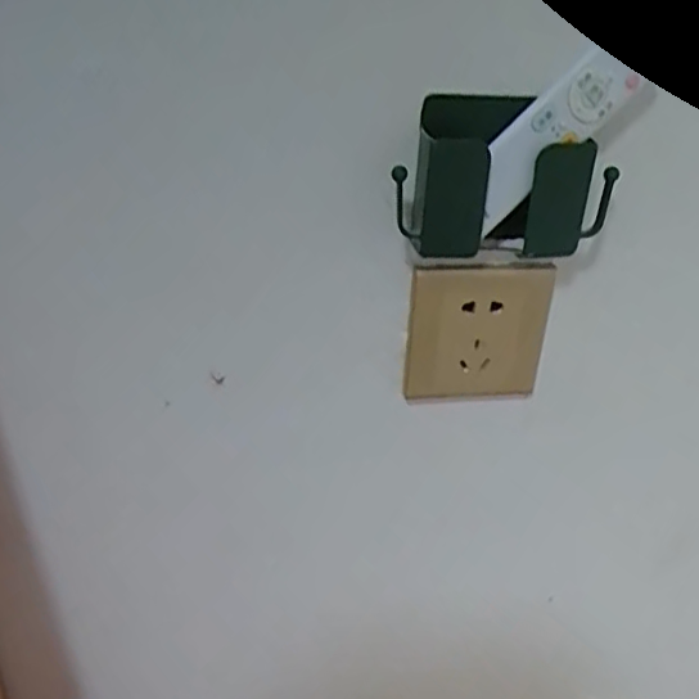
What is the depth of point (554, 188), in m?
0.38
